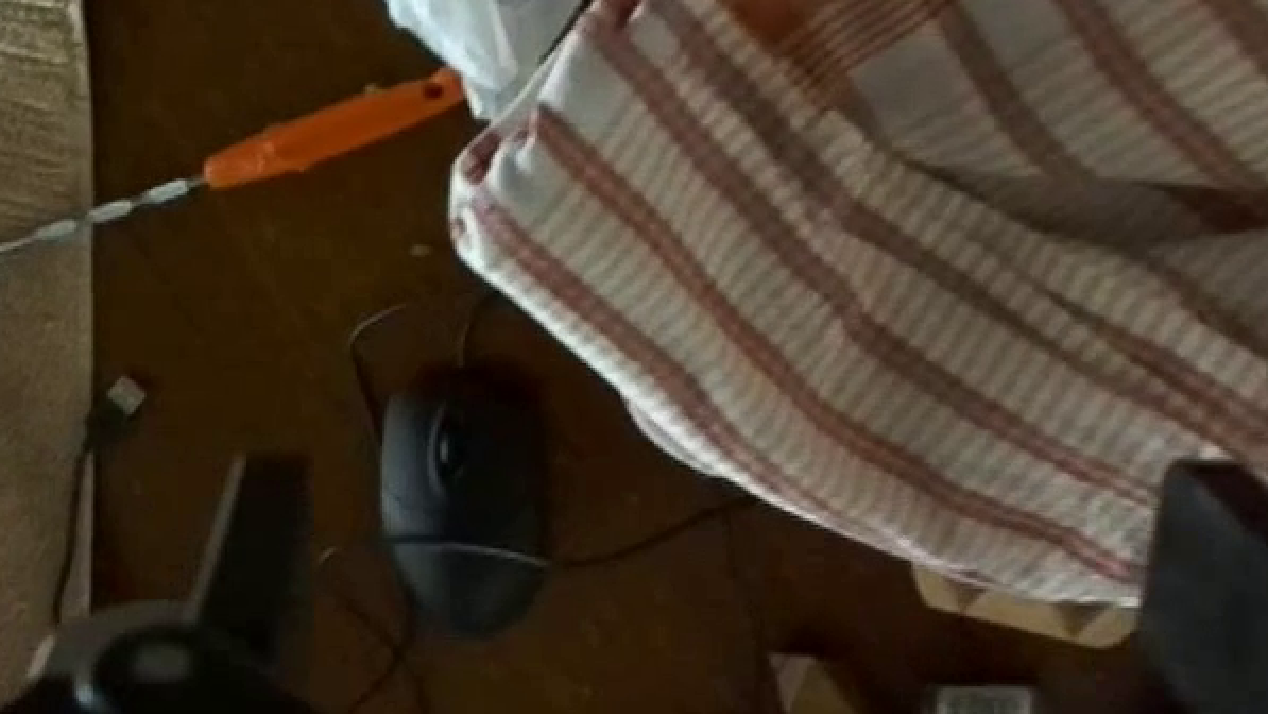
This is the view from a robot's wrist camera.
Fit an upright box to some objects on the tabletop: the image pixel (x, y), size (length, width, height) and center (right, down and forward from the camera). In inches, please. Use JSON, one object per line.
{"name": "black computer mouse", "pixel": [461, 468], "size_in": [3.8, 2.1, 1.5], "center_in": [-2.3, 2.0, 22.3]}

